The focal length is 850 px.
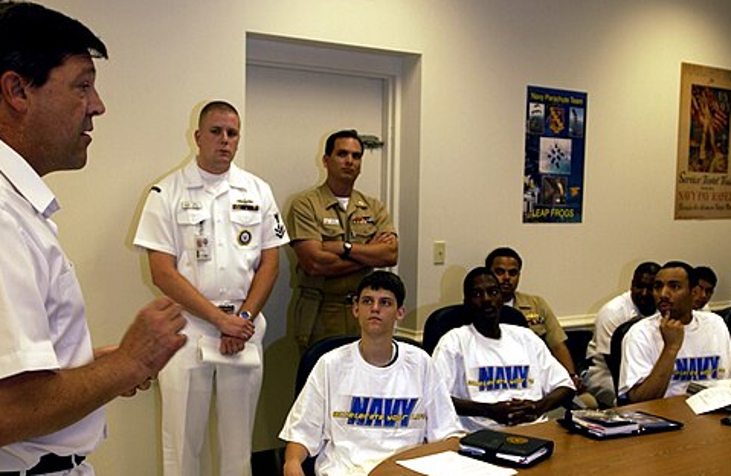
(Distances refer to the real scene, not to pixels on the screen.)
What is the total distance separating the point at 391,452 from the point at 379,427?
0.28 ft

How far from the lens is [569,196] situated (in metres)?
4.98

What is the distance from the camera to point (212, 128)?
347 cm

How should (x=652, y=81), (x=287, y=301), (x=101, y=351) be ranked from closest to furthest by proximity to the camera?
(x=101, y=351), (x=287, y=301), (x=652, y=81)

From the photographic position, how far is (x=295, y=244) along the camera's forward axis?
398 cm

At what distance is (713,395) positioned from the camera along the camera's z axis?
301 cm

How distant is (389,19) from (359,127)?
579 millimetres

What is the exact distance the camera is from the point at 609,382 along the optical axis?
417cm

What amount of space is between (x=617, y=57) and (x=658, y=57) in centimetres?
37

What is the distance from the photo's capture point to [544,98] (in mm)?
4805

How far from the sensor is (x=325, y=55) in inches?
167

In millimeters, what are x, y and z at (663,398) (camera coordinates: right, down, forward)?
(1137, 615, 3185)

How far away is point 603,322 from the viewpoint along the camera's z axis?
4.43 metres

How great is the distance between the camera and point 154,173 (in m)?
3.62

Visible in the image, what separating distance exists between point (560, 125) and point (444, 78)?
0.88 metres

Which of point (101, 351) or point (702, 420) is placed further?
point (702, 420)

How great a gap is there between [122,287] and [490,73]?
2.25 metres

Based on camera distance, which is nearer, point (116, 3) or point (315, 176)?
point (116, 3)

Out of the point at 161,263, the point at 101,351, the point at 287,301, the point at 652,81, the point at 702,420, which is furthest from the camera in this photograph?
the point at 652,81

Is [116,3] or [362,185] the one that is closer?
[116,3]

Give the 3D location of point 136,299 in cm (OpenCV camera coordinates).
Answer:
(-96, 26, 359)

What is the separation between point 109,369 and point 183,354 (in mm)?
2189

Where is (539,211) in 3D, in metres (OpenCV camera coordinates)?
(0.99, -0.15, 4.84)
